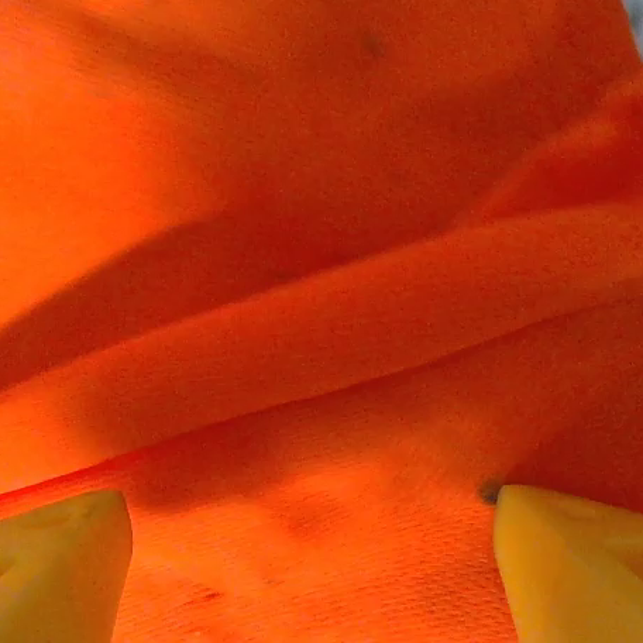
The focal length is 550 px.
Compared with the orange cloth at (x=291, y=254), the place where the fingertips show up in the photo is lower.
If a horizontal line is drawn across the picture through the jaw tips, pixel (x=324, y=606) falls below it.
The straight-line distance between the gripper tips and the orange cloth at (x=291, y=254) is 2 inches.
